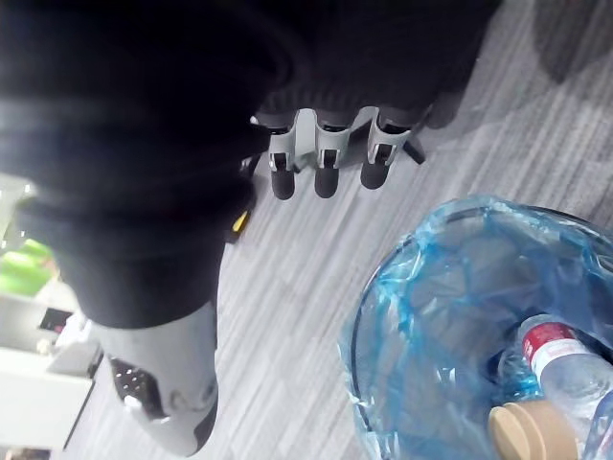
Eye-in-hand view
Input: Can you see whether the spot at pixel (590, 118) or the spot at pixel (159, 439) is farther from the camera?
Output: spot at pixel (590, 118)
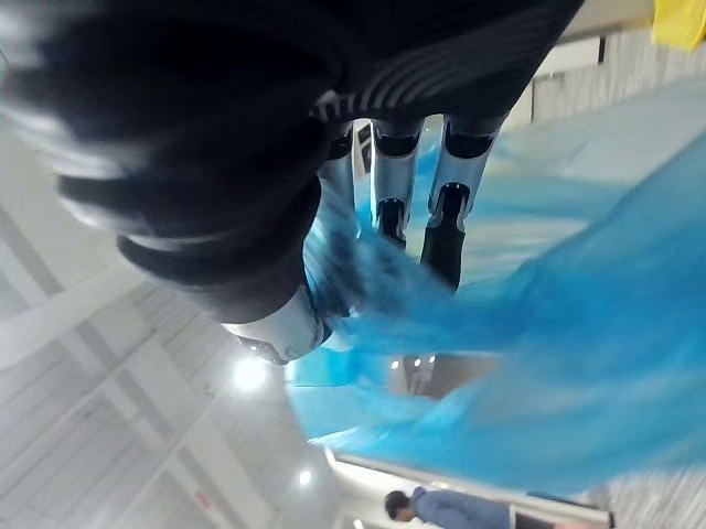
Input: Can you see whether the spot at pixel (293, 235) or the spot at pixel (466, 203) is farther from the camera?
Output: spot at pixel (466, 203)
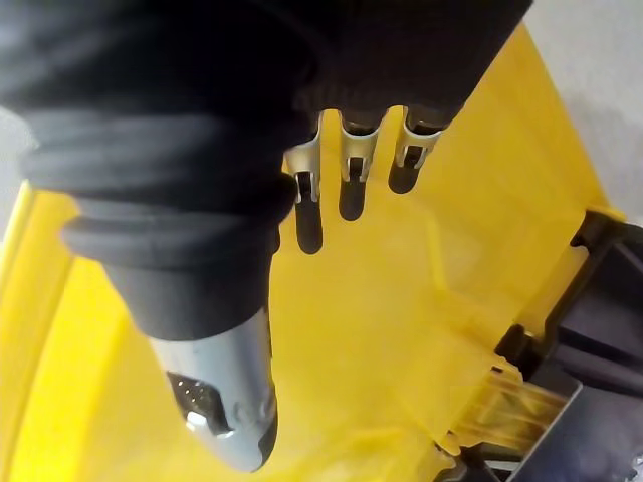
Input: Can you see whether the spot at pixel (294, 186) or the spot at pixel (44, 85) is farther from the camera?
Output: spot at pixel (294, 186)
